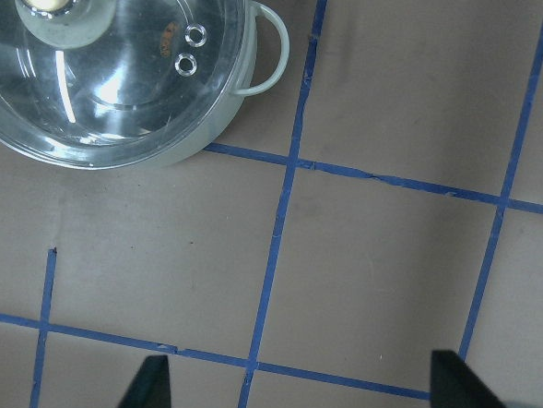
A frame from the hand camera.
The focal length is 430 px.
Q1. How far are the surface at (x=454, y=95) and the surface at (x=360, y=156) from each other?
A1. Approximately 11.7 centimeters.

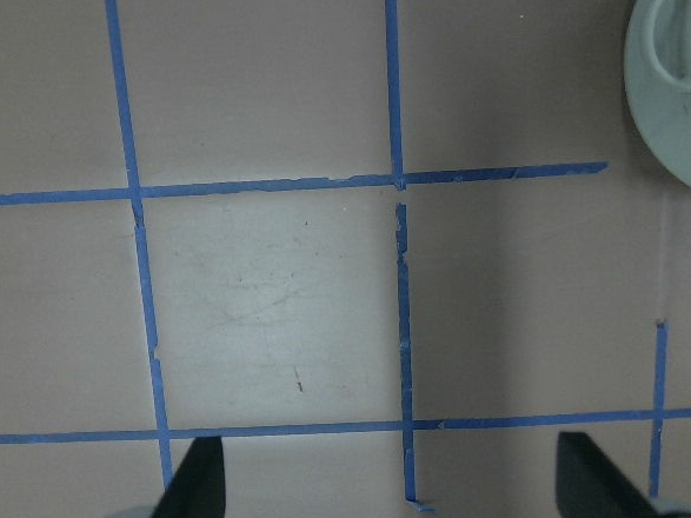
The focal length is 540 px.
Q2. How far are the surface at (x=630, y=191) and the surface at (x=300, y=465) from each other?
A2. Approximately 40.2 centimeters.

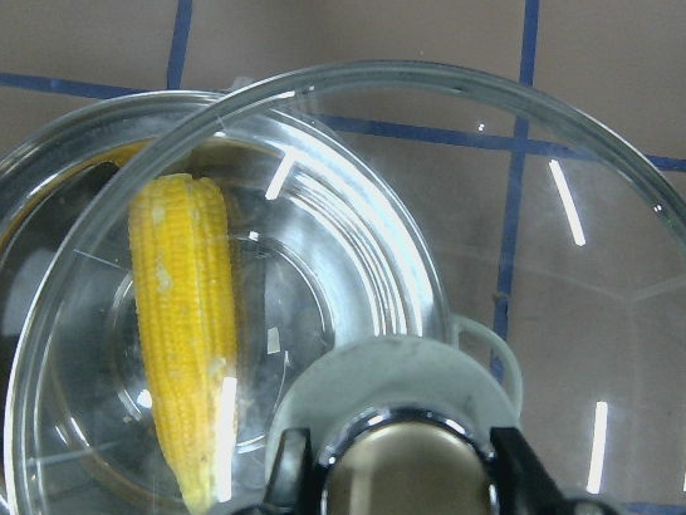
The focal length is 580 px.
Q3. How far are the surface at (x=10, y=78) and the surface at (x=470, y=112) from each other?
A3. Approximately 31.0 centimeters.

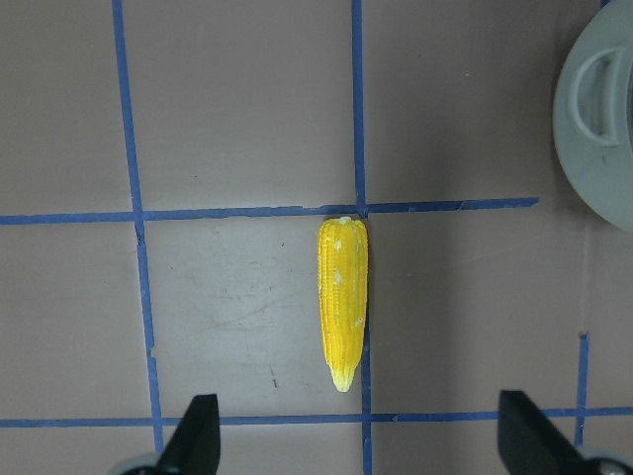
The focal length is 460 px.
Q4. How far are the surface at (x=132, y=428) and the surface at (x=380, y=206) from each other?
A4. Approximately 38.1 centimeters.

